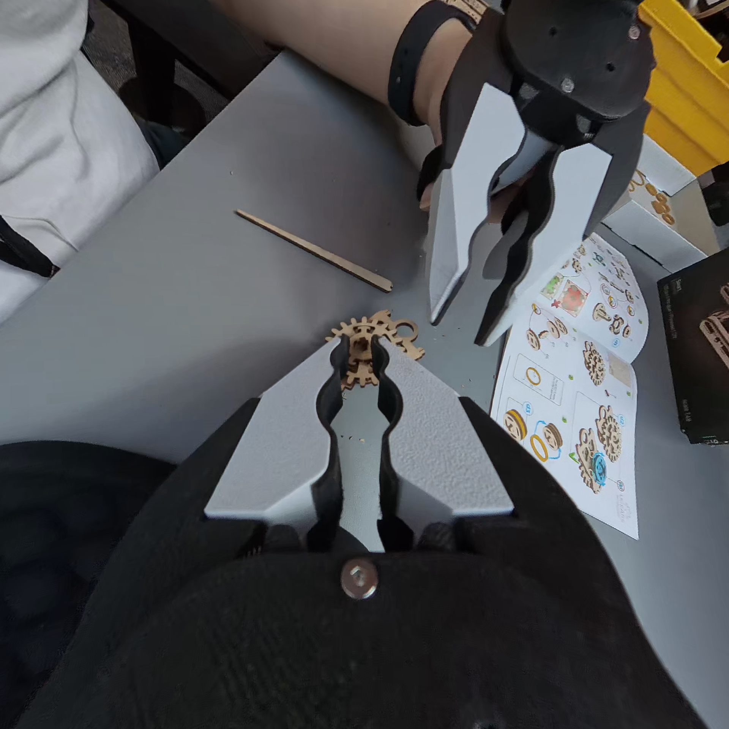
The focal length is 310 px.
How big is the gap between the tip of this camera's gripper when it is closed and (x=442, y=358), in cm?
7.7

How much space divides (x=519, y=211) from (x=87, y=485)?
0.746ft

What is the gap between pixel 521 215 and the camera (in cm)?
16.5

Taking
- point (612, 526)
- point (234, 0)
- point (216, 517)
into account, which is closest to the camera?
point (216, 517)

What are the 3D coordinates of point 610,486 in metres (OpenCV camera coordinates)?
(0.182, 0.090, 0.227)

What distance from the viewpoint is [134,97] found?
0.94 metres

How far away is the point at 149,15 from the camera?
33.1 cm

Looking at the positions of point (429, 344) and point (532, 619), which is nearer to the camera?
point (532, 619)

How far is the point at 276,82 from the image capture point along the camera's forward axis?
0.23m

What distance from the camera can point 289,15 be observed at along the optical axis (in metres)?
0.23

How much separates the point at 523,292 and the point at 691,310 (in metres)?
0.33

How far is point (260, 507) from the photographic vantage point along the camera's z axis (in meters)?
0.07

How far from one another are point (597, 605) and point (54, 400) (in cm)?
18.1

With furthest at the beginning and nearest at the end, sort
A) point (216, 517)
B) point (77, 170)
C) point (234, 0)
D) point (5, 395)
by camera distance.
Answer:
point (234, 0), point (77, 170), point (5, 395), point (216, 517)

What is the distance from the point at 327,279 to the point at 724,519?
1.292ft

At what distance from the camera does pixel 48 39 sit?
5.95 inches

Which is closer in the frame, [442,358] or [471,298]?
[442,358]

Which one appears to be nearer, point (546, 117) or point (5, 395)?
point (5, 395)

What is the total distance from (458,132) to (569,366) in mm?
200

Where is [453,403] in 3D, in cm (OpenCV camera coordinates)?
(2.7, 1.2, 9.3)

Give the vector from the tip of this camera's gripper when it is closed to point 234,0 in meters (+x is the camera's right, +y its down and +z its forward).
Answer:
(-0.100, -0.269, 0.085)

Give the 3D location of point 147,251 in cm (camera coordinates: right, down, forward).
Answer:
(-11.1, -5.8, 15.6)

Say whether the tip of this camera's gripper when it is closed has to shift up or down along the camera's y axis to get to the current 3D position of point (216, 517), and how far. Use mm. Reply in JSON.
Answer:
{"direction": "down", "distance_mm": 45}

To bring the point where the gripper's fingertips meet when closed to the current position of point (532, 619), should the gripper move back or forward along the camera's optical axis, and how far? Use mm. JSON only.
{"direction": "back", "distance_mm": 108}

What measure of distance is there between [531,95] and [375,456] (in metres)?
0.18

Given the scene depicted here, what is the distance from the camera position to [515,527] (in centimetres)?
6.1

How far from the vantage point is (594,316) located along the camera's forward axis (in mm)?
273
